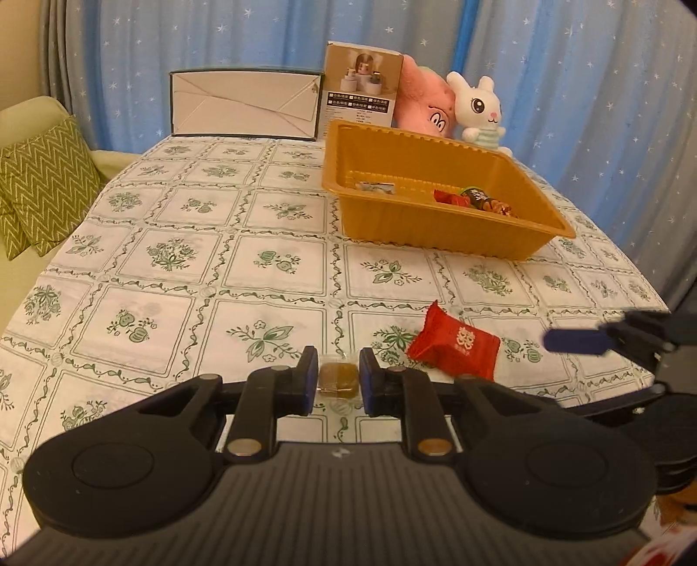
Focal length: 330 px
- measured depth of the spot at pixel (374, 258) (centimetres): 30
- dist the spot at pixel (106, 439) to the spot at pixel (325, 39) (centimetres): 93
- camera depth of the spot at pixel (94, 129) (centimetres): 93
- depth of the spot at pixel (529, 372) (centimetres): 22
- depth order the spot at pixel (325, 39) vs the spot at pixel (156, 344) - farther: spot at pixel (325, 39)
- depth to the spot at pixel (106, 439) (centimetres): 5
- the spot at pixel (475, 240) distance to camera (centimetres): 31
